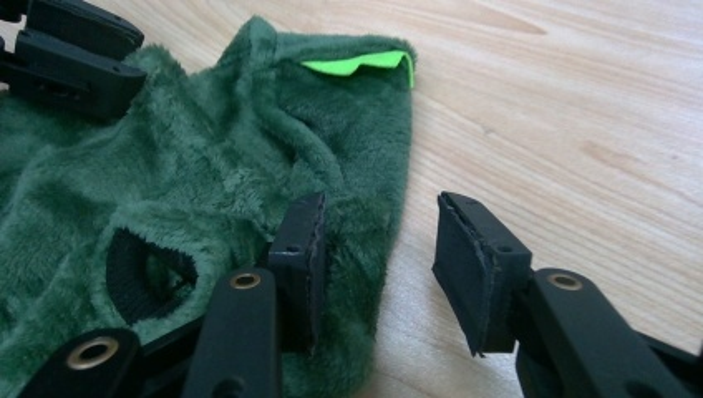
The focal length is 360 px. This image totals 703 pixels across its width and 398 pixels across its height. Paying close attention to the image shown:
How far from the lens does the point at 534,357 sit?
65 millimetres

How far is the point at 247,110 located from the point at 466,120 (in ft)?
0.29

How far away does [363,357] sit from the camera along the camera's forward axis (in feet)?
0.27

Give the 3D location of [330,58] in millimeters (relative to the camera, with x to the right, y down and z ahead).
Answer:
(-8, -55, 140)

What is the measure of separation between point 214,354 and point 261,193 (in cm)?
5.2

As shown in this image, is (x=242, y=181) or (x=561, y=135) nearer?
(x=242, y=181)

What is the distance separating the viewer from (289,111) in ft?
0.44

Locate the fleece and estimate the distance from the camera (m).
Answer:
(206, 166), 0.122 m

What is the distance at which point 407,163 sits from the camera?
4.97 inches

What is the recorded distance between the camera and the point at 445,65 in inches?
6.29

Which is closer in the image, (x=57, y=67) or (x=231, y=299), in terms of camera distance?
(x=231, y=299)

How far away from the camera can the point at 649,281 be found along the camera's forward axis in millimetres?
110

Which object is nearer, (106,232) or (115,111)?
(106,232)

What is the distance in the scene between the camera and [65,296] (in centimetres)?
10.7

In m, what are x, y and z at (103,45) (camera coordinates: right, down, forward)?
(-0.110, -0.068, 0.159)

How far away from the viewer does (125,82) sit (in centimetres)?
13.8

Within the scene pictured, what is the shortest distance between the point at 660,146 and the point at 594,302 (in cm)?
10.6

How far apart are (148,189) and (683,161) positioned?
0.19m
